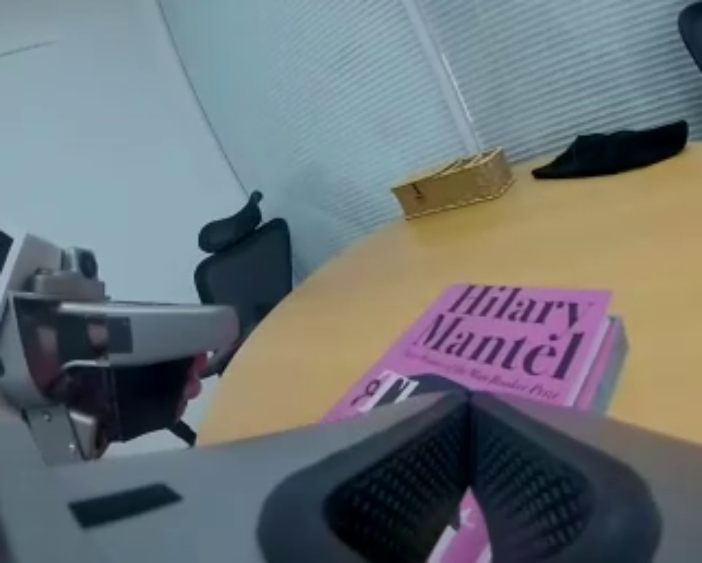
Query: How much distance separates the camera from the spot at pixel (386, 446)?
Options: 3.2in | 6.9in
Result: 3.2in
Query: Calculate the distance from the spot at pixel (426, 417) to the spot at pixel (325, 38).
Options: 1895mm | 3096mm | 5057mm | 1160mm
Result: 1160mm
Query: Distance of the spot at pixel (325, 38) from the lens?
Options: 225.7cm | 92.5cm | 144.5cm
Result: 92.5cm
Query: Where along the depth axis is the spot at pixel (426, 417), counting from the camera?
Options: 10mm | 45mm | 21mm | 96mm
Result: 96mm
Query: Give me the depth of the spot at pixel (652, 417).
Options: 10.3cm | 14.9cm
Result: 14.9cm
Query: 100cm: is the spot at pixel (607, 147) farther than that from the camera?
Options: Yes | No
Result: No
